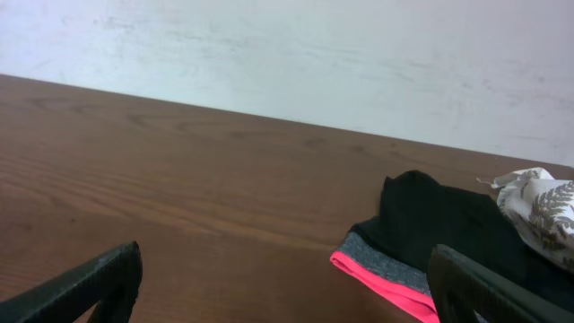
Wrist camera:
Query: Would a 3.6 inches advance of the TCP along its approach vector fall short of the patterned cloth at (534,201)?
Result: Yes
Query: What's the straight-line gap from fingertip to the dark garment at (433,214)? Tell me briefly.
Result: 11.7 inches.
Query: Please report the distance between the fingertips and the pink cloth at (413,301). Tell me briefly.
Result: Looks like 9.3 inches.
